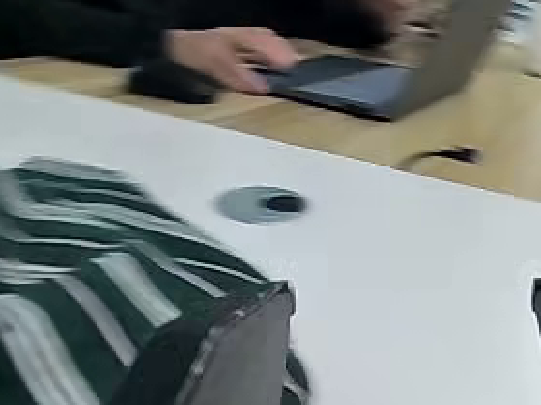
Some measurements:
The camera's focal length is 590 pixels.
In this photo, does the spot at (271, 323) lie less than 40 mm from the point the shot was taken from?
No

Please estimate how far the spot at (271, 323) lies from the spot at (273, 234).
Roughly 269 mm

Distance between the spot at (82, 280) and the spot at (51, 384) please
Roughly 44 mm

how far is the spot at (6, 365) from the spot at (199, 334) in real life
Roughly 136 mm

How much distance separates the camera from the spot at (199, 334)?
Roughly 74 mm

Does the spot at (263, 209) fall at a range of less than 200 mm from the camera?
No

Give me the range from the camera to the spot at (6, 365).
Roughly 188 mm

